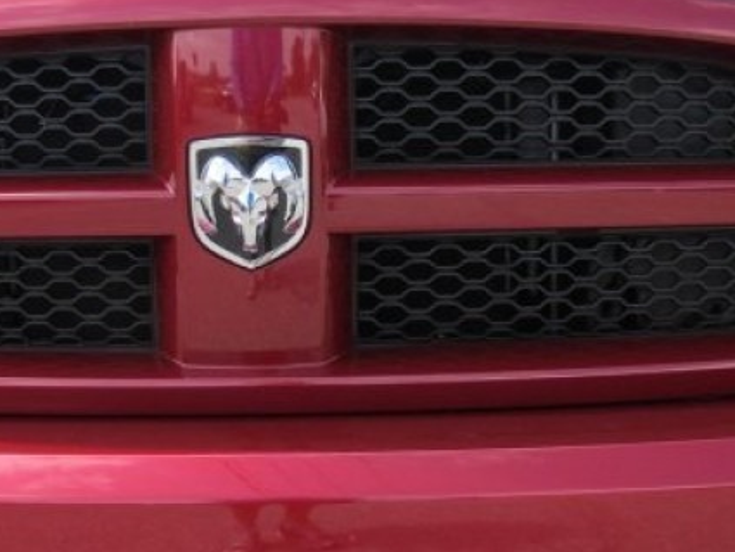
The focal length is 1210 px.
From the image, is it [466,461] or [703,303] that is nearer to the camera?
[466,461]

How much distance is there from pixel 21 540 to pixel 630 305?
2.51ft

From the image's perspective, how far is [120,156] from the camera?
54.6 inches

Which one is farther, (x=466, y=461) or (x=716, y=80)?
(x=716, y=80)

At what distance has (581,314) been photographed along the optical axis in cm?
147

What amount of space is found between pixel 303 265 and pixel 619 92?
45 cm

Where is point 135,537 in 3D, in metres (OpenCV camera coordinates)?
(-0.23, 0.26, 1.19)

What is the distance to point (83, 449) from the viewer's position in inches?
49.1

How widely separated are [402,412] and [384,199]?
236 millimetres

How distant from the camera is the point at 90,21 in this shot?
1297mm

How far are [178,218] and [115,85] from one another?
0.65ft

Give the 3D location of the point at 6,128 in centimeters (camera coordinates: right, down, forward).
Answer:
(-42, -17, 139)

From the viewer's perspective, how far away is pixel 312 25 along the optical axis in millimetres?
1310

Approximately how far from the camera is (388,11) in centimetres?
133

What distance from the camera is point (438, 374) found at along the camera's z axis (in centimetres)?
135

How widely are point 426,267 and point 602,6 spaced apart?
36 centimetres

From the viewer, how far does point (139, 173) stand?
1347 millimetres

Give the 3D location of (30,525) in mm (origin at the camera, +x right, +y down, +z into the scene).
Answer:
(-340, 251, 1193)

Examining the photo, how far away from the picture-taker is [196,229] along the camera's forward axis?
1299mm

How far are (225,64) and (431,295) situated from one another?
373mm
